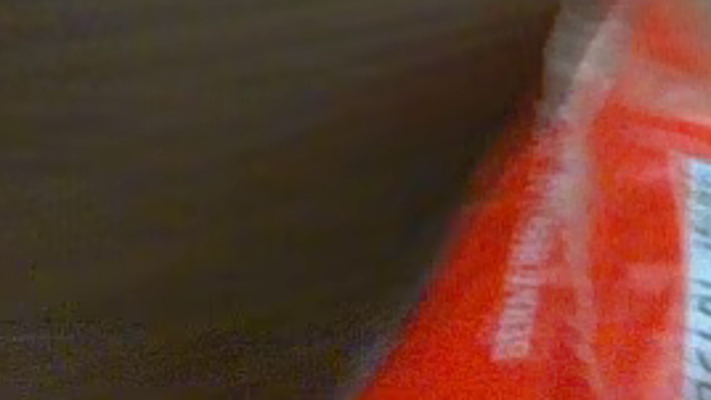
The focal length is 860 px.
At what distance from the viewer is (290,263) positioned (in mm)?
117

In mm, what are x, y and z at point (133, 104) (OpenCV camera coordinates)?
(-26, -11, 107)

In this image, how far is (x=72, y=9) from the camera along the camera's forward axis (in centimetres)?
10.3

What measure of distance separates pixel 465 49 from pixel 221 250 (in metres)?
0.04

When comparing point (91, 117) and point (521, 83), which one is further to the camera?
point (521, 83)

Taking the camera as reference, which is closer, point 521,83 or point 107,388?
point 107,388

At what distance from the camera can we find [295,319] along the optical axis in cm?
11.8

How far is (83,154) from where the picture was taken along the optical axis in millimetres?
105

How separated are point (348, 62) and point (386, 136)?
0.037ft

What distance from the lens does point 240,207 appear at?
113mm

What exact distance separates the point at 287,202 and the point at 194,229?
1.3 centimetres

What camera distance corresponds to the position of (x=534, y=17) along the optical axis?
129mm

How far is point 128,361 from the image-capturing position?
0.11 m

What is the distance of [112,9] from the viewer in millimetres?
105

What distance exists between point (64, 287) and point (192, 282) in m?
0.01

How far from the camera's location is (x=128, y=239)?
0.354 feet

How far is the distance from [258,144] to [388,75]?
2.1 centimetres

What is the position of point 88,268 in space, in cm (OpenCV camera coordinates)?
(-3.1, 0.8, 10.6)

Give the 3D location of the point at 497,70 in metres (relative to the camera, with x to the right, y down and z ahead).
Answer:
(0.021, -0.019, 0.127)
